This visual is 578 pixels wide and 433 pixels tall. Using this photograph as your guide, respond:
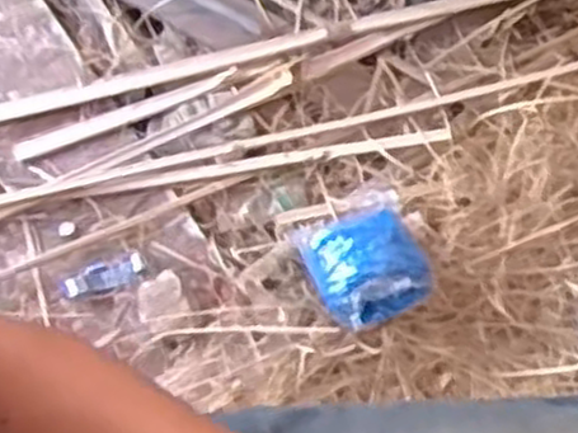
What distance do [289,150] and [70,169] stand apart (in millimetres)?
220

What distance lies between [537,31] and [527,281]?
0.968 feet

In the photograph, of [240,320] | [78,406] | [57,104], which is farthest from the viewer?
[57,104]

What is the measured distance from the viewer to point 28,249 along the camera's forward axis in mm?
1000

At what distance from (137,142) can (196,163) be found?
6.3 cm

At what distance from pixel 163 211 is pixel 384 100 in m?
0.259

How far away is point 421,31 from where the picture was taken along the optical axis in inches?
41.84

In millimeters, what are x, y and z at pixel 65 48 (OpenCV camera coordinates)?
(-236, -177, 1063)

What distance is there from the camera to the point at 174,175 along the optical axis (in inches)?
39.98

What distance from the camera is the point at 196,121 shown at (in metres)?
1.030

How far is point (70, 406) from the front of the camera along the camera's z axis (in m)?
0.437

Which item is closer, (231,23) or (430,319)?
(430,319)

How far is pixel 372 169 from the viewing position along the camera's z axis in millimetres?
1021

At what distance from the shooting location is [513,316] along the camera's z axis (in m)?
0.972

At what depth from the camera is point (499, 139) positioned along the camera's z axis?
1024 millimetres

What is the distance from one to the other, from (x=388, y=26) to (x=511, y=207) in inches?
9.55

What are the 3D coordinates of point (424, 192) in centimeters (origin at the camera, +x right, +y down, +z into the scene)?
(13.9, -2.5, 101.1)

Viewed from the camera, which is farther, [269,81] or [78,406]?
[269,81]

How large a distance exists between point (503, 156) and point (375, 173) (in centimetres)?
13.3

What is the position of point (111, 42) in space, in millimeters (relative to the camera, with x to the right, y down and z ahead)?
(-192, -188, 1083)

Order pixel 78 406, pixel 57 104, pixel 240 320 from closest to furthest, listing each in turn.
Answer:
pixel 78 406 → pixel 240 320 → pixel 57 104

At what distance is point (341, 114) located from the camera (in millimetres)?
1040
